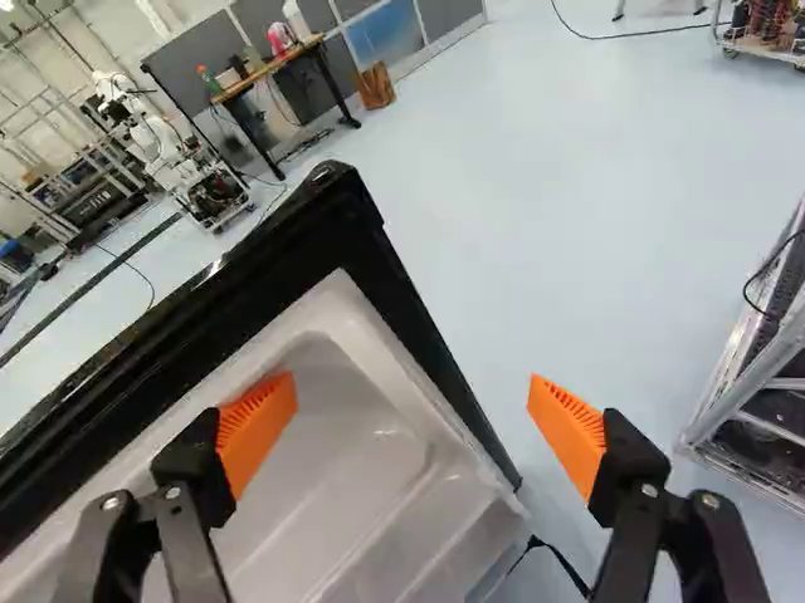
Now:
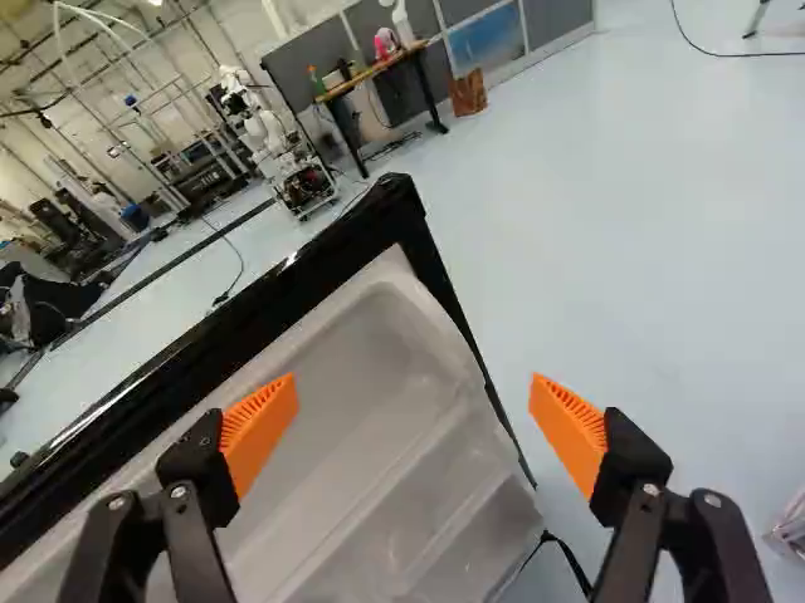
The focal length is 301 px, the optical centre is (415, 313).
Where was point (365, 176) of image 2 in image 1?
[281, 178]
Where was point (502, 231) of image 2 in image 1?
[425, 219]
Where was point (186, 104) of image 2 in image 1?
[60, 119]
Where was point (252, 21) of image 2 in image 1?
[127, 22]
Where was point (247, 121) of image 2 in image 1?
[133, 129]
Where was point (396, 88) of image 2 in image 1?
[300, 84]
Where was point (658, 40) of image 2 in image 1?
[541, 28]
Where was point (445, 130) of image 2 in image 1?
[358, 124]
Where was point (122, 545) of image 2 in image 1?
on the gripper
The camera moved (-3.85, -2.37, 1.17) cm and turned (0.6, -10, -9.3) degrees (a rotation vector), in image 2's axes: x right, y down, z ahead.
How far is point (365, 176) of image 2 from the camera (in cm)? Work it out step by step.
Match in image 1: (281, 178)
Lens distortion: small
Without the rotation = (281, 178) rotated by (-0.6, 10, 9.3) degrees = (362, 174)
Shift in x = 362 - 365 = -3 px, too small to triangulate
Depth ≈ 296.9 cm
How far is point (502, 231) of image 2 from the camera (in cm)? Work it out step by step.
Match in image 1: (425, 219)
Lens distortion: small
Without the rotation = (425, 219) rotated by (-0.6, 10, 9.3) degrees = (493, 227)
Shift in x = 493 - 502 = -9 px, too small to triangulate
Depth ≈ 155.1 cm
